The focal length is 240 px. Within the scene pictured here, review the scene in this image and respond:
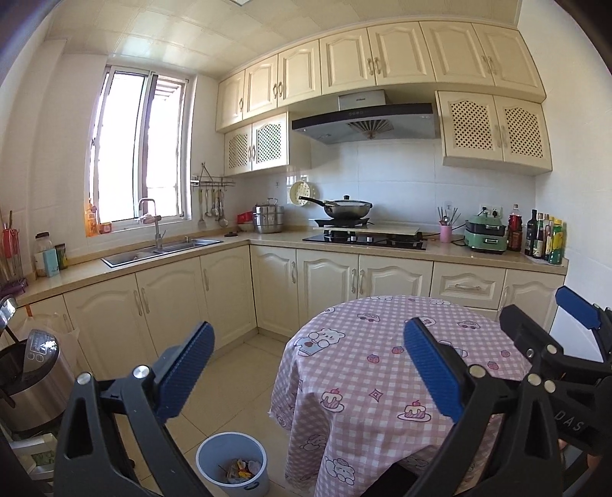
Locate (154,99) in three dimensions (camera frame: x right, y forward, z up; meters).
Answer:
(-1.329, 1.366, 1.349)

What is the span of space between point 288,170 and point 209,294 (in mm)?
1232

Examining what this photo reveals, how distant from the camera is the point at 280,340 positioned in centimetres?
170.2

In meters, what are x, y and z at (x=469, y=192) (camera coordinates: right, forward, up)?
(1.120, 1.315, 0.439)

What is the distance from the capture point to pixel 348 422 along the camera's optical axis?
30.3cm

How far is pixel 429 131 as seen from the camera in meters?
1.241

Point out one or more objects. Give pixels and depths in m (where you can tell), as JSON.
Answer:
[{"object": "green appliance", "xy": [485, 233], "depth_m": 0.969}, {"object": "steel pedal bin", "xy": [26, 378]}, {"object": "sink", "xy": [160, 250]}, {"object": "round table", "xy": [382, 367], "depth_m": 0.419}, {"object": "light blue trash bin", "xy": [231, 464]}, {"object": "wok", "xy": [346, 208], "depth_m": 1.470}]

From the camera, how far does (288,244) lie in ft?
4.837

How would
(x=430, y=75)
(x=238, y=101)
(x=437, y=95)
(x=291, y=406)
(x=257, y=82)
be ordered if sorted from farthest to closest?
(x=238, y=101) → (x=257, y=82) → (x=437, y=95) → (x=430, y=75) → (x=291, y=406)

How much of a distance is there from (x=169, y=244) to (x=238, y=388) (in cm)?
114.1

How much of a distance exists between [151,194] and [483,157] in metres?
2.381

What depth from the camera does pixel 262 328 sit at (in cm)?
177.9

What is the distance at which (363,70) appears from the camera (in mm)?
1117

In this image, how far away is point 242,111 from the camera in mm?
1669

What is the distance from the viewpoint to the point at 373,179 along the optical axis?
1677 millimetres

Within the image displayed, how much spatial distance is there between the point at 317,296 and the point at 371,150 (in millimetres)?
1164

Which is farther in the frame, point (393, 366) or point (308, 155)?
point (308, 155)

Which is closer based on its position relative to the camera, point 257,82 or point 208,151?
point 257,82
